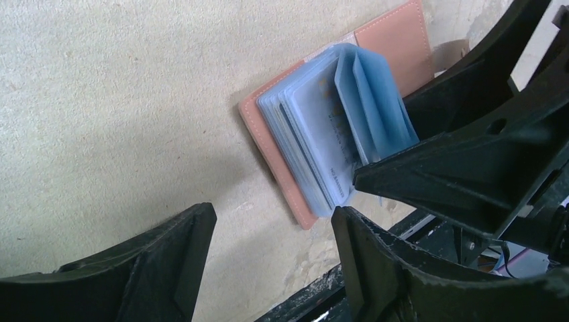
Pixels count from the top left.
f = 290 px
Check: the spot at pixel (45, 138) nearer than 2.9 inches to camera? No.
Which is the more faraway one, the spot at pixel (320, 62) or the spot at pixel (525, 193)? The spot at pixel (320, 62).
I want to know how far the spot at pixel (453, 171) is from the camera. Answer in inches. 6.0 inches.
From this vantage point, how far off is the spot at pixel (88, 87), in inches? 5.1 inches.
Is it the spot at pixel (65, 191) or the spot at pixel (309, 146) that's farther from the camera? The spot at pixel (309, 146).
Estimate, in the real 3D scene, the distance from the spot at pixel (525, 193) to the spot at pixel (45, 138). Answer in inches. 8.7 inches.
